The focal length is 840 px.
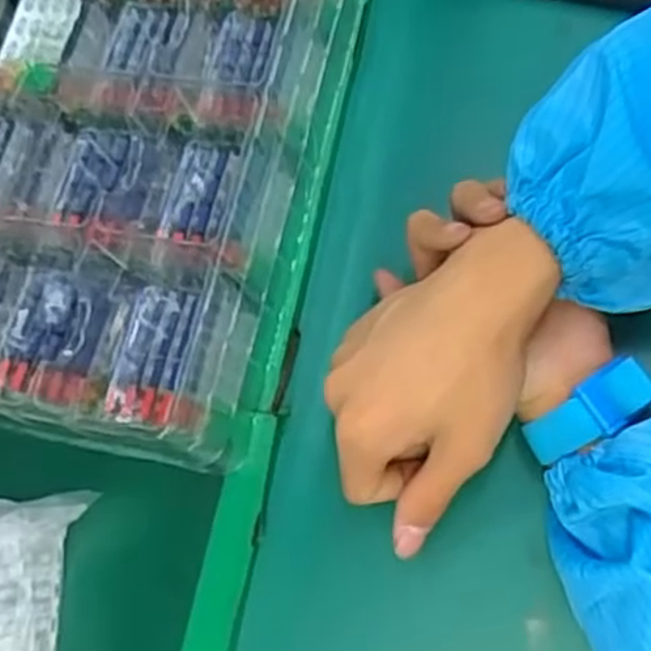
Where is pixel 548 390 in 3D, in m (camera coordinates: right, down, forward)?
(0.102, 0.030, 0.381)

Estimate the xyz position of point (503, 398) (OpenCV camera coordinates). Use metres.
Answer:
(0.077, 0.031, 0.358)

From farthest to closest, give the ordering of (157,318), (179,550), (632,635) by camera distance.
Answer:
(179,550), (157,318), (632,635)

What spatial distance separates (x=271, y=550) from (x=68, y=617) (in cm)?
10.5

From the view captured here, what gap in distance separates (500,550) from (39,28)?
15.26 inches

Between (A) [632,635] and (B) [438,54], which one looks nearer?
(A) [632,635]

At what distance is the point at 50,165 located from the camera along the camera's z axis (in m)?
0.465

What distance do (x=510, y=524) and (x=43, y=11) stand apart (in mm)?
388

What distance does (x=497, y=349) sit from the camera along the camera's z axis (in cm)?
35.5

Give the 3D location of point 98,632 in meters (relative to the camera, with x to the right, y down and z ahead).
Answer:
(-0.114, 0.155, 0.455)

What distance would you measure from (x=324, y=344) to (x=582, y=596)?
0.190 metres

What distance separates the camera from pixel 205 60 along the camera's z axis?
46.5 centimetres

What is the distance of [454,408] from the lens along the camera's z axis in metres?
0.356

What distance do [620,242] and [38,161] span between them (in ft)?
1.001

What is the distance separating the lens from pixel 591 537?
0.372 meters

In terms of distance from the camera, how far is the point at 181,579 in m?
0.471

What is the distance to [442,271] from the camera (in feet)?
1.246

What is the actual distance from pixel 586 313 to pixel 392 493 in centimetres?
12.2

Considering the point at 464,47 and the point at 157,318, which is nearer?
the point at 157,318

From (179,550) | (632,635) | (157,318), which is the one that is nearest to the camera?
(632,635)

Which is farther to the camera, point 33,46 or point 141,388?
point 33,46

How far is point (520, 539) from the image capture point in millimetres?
457

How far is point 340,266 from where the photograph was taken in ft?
1.606
